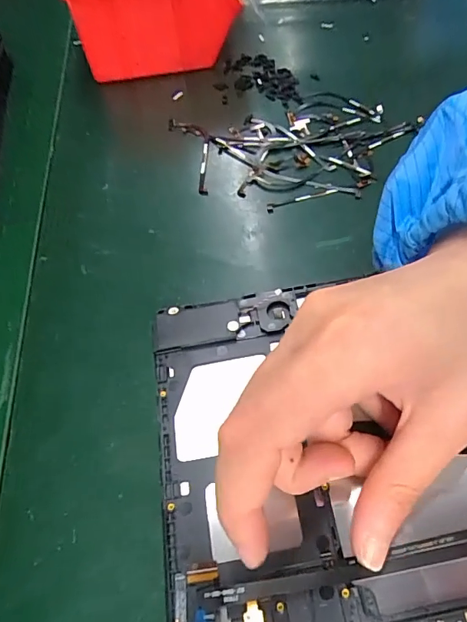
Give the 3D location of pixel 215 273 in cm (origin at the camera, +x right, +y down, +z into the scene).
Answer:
(-1.0, -2.1, 26.5)

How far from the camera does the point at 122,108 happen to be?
14.82 inches

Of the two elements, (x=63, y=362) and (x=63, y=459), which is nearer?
(x=63, y=459)

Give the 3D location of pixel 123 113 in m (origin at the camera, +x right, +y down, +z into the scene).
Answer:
(-0.084, -0.152, 0.373)

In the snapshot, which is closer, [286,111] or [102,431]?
[102,431]

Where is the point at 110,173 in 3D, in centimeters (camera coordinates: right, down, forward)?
(-8.3, -9.4, 32.8)

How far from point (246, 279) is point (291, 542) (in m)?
0.152

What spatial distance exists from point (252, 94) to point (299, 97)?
39 millimetres

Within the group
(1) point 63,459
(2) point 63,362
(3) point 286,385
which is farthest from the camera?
(2) point 63,362

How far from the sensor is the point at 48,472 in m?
0.202

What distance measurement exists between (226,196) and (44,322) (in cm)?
13.7

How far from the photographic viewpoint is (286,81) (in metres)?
0.369

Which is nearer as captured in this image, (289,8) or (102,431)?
(102,431)

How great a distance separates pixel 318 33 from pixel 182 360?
0.372 meters

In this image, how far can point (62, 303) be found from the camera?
0.260 meters

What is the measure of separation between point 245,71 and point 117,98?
0.345 feet

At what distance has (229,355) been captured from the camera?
0.641ft

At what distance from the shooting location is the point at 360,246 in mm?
256

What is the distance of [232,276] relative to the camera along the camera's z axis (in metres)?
0.262

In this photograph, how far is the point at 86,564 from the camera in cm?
17.3

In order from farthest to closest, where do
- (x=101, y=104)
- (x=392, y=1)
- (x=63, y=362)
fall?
(x=392, y=1)
(x=101, y=104)
(x=63, y=362)

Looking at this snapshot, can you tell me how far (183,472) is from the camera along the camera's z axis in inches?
6.52

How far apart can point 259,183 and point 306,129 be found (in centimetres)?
6.5
